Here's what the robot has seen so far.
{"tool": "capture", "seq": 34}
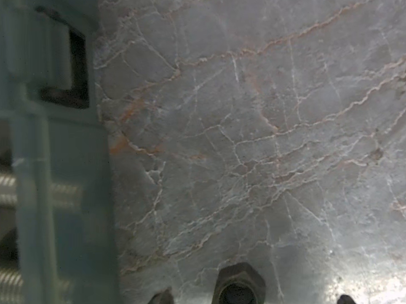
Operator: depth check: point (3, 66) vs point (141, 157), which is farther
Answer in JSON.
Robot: {"result": "point (141, 157)"}
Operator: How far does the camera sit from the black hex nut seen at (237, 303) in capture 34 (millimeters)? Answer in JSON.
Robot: {"result_mm": 119}
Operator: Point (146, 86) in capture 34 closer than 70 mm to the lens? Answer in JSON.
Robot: {"result": false}
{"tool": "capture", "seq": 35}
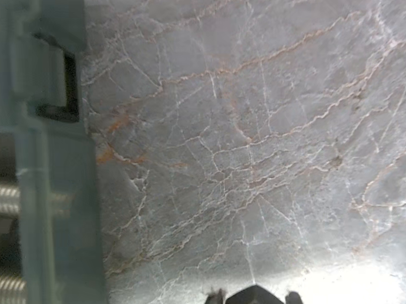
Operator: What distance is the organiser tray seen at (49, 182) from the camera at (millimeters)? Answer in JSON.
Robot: {"result_mm": 102}
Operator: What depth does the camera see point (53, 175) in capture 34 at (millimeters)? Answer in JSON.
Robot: {"result_mm": 92}
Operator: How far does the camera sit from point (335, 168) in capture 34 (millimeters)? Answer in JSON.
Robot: {"result_mm": 114}
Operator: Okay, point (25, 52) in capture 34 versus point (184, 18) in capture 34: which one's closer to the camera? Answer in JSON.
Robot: {"result": "point (25, 52) in capture 34"}
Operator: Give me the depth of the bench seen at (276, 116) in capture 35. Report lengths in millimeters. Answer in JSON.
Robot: {"result_mm": 136}
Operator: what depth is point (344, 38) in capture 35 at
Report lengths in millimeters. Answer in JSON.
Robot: {"result_mm": 131}
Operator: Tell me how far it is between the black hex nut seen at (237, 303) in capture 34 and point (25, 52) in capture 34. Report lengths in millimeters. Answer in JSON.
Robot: {"result_mm": 111}
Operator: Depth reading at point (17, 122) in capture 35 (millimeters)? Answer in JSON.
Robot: {"result_mm": 98}
